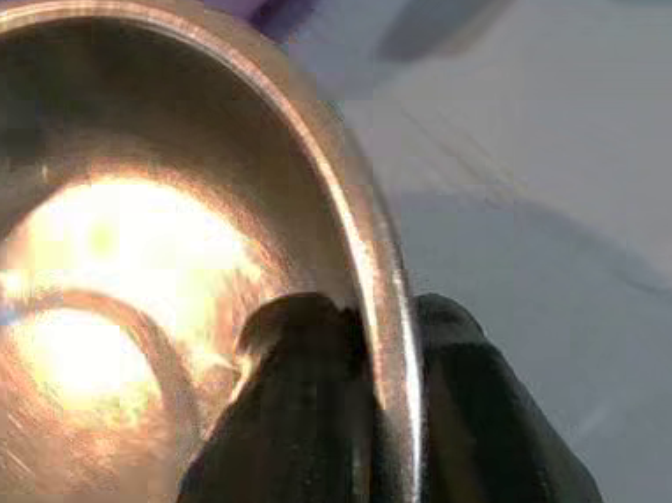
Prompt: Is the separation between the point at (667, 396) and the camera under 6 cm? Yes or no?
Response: no

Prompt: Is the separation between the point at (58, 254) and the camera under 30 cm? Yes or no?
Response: yes

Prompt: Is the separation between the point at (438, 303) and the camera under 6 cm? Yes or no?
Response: no

